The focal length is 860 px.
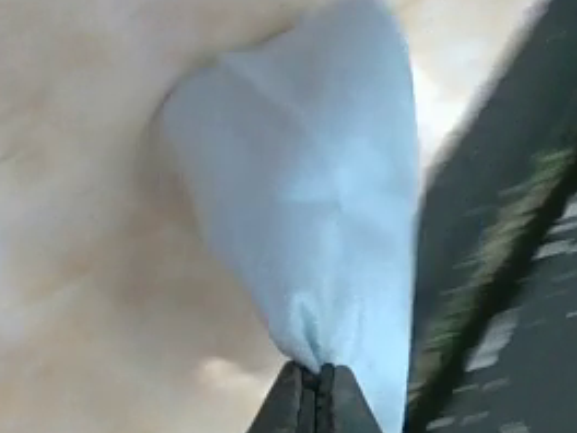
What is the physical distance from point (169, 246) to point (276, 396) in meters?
0.09

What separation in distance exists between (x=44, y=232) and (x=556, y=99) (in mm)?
145

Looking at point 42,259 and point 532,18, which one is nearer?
point 42,259

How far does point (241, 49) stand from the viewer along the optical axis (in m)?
0.22

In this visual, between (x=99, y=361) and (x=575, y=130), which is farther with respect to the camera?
(x=575, y=130)

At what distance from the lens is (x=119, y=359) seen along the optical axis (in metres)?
0.21

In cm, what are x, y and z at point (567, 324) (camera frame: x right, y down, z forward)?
(8.1, 3.2, 24.5)

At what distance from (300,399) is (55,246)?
102 mm

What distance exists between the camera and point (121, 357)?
8.43 inches

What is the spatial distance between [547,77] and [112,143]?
0.12 meters

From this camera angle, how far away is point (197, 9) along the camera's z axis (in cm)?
21.3

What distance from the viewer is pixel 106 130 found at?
0.21m

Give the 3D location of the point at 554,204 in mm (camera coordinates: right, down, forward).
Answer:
(77, -3, 247)

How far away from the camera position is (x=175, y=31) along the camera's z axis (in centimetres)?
21.2

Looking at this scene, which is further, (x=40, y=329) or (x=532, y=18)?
(x=532, y=18)

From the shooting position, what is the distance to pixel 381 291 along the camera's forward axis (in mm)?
159

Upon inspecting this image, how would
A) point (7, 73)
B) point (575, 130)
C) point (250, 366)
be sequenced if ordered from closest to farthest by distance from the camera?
point (7, 73)
point (250, 366)
point (575, 130)

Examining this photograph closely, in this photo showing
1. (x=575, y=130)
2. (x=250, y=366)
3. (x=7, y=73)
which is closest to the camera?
(x=7, y=73)

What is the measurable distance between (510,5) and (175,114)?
9.8cm

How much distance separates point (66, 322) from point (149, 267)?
0.95 inches

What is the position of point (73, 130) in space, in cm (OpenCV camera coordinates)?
(-5.1, -2.0, 20.7)

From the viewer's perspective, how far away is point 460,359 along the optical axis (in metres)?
0.24

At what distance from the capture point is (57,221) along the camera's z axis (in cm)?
20.8
